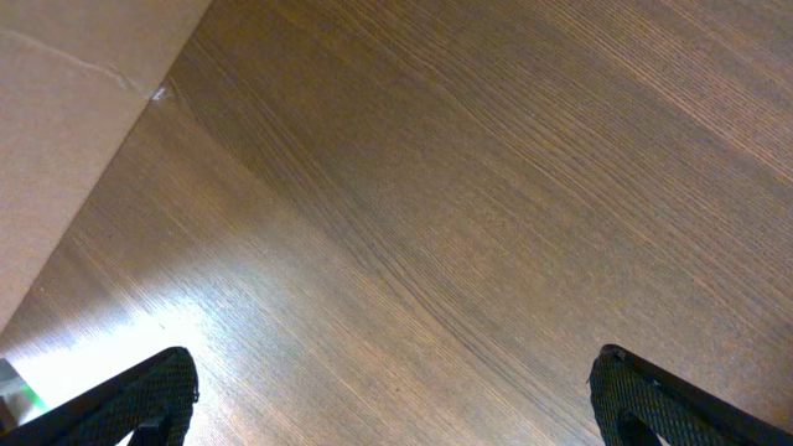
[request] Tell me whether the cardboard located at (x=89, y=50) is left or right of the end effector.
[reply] left
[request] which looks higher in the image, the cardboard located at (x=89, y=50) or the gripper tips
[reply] the cardboard located at (x=89, y=50)
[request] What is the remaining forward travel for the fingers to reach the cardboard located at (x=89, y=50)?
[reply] ~32.3 centimeters
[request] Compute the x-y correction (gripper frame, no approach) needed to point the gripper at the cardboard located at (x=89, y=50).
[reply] left: 28.1 centimeters and up: 5.5 centimeters
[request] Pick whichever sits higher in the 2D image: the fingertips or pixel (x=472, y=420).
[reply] the fingertips
